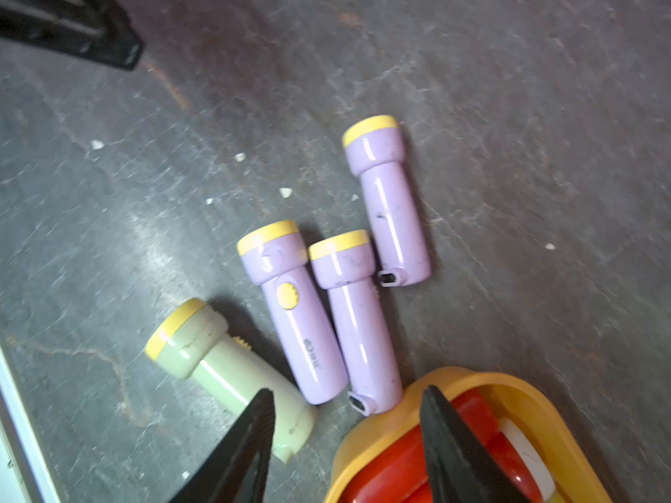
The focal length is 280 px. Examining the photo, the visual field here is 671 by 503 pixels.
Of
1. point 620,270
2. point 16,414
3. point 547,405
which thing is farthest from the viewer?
point 620,270

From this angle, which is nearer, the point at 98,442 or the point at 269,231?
the point at 269,231

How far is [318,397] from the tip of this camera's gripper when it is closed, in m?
0.11

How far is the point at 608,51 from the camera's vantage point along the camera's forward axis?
27.5 cm

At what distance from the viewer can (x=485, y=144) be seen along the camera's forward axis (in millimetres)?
257

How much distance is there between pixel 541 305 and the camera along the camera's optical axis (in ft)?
0.80

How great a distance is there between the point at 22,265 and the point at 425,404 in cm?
30.5

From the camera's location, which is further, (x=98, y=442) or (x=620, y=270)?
(x=620, y=270)

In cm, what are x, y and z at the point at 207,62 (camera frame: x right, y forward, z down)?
(-11.3, 25.1, -15.6)

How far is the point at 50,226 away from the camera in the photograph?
9.05 inches

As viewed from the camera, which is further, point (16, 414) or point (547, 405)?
point (16, 414)

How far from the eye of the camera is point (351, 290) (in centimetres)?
19.8

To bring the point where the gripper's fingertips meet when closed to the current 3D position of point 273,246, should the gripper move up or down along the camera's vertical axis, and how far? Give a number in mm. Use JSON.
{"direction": "up", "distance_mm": 53}

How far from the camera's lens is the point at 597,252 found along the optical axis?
0.25m

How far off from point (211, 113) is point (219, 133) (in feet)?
0.06

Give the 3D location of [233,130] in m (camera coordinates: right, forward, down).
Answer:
(-0.088, 0.246, -0.098)

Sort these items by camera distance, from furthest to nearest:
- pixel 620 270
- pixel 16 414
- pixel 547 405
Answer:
pixel 620 270, pixel 16 414, pixel 547 405

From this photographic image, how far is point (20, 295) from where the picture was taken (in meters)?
0.22

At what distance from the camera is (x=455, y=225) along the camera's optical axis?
0.25m

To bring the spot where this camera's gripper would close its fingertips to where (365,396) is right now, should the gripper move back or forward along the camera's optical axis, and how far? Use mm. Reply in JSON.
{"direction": "forward", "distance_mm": 101}

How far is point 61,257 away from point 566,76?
1.558ft

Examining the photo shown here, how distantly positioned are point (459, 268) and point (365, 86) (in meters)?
0.18

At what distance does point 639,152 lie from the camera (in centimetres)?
26.4

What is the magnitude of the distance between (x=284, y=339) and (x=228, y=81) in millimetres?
212

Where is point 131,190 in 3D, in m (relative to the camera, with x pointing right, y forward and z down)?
(-0.167, 0.236, -0.047)

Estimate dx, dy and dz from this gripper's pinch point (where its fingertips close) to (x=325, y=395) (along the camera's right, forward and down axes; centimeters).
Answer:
(-1.0, 9.7, 4.1)

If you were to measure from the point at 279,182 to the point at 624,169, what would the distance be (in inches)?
12.89
